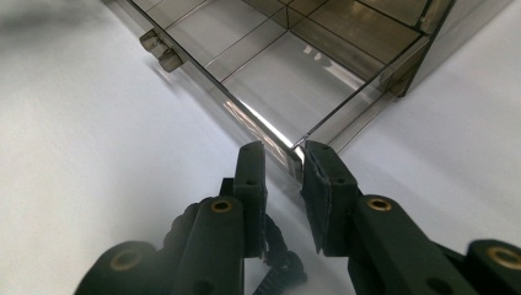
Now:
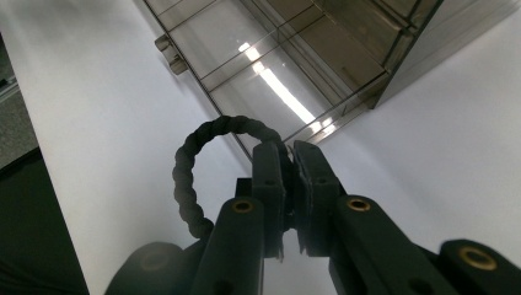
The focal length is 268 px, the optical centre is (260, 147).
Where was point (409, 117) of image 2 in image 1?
[450, 102]
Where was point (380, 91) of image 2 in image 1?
[414, 67]
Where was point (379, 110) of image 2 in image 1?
[410, 97]
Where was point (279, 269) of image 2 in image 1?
out of view
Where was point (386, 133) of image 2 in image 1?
[426, 124]
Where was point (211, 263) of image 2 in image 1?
on the gripper
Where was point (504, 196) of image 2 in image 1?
out of view
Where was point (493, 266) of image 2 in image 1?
on the gripper
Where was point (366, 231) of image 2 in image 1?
on the gripper
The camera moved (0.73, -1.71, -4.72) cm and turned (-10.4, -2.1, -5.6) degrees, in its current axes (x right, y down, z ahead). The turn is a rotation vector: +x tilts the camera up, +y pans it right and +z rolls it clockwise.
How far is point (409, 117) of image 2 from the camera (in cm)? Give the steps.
Same point in image 1: (450, 102)
Lens distortion: small
With the camera's turn undone = (450, 102) rotated by (10.4, 2.1, 5.6) degrees = (480, 69)
Shift in x = 480 - 409 = 71 px
Pixels from centre = 480 - 260 = 220 px
Depth = (focal length * move right - pixels from centre * move ahead) / shift = (268 * 0.73 - 220 * (-4.72)) / 71 = (195.64 - (-1038.4)) / 71 = 1234.04 / 71 = 17.4 cm
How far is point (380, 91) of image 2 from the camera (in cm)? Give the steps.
Same point in image 1: (414, 67)
Lens distortion: small
With the camera's turn undone = (414, 67) rotated by (10.4, 2.1, 5.6) degrees = (449, 26)
Shift in x = 449 - 380 = 69 px
Pixels from centre = 449 - 260 = 189 px
Depth = (focal length * move right - pixels from centre * move ahead) / shift = (268 * 0.73 - 189 * (-4.72)) / 69 = (195.64 - (-892.08)) / 69 = 1087.72 / 69 = 15.8 cm
